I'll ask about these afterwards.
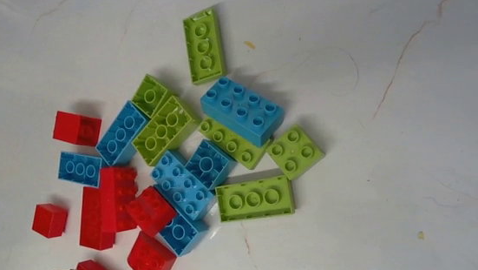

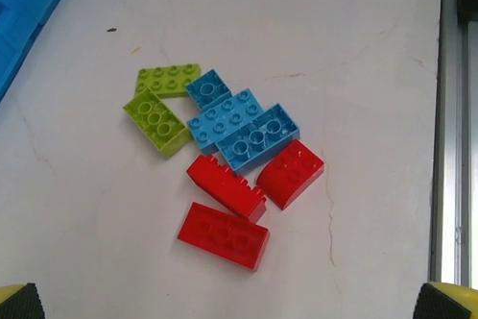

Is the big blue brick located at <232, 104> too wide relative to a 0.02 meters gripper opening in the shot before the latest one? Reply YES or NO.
YES

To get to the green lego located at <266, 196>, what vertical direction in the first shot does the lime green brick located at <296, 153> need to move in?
down

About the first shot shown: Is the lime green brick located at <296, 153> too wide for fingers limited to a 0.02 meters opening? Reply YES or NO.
YES

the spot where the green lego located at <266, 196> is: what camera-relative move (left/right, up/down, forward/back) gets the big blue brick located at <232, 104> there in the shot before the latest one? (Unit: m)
0.029 right, 0.075 down, 0.003 forward

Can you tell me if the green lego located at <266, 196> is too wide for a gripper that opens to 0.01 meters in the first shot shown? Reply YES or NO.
YES

